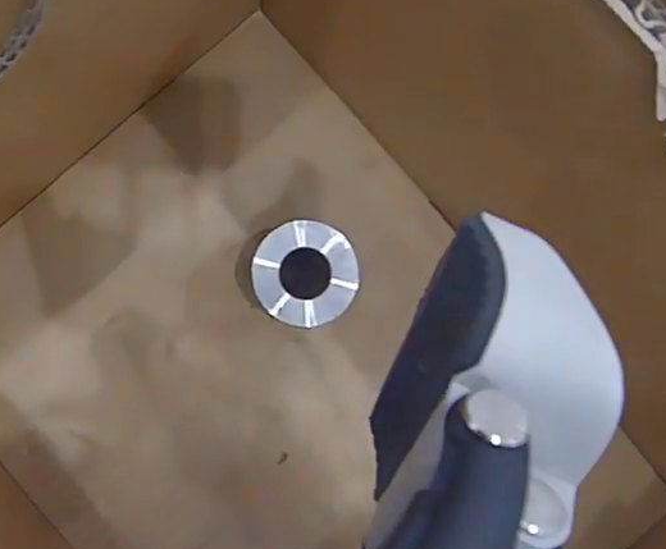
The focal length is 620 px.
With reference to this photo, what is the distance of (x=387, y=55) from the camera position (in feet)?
0.733

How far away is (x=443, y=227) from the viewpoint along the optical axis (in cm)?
29.1

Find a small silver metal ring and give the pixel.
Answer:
(305,274)

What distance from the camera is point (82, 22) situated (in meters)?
0.147

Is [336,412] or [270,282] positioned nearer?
[270,282]

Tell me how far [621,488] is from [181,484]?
19.2cm

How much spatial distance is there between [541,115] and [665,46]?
0.048 metres

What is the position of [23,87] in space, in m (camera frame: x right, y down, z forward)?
(-0.084, -0.048, 0.151)

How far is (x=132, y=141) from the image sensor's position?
255 mm

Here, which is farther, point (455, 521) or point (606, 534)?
point (606, 534)

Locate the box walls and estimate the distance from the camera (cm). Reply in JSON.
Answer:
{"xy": [488, 31], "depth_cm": 17.6}

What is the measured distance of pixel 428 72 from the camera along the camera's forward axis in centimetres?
21.3

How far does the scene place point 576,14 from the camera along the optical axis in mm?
150

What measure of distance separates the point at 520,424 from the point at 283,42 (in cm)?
22.3

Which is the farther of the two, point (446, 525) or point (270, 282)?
point (270, 282)

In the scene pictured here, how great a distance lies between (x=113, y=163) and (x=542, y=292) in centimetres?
20.4

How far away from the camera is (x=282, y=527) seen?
27.8cm

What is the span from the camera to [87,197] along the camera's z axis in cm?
25.2

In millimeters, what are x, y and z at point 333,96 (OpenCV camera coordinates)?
(0, -74, 277)
